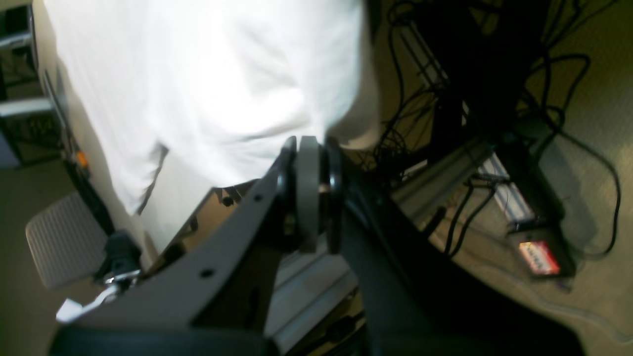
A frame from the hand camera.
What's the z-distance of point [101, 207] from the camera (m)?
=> Its depth is about 0.808 m.
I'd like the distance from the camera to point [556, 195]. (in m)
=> About 0.636 m.
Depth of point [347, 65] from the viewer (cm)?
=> That's 11.2 cm.
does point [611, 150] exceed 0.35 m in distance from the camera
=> Yep.
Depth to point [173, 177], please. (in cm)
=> Looks like 29.4 cm.
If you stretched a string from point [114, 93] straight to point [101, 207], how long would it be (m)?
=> Looks like 0.655 m.
